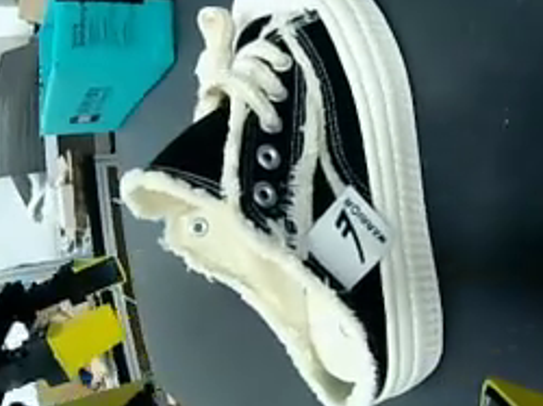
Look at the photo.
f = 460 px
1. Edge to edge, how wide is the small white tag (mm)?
around 37 mm
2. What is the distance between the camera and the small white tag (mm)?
around 209 mm
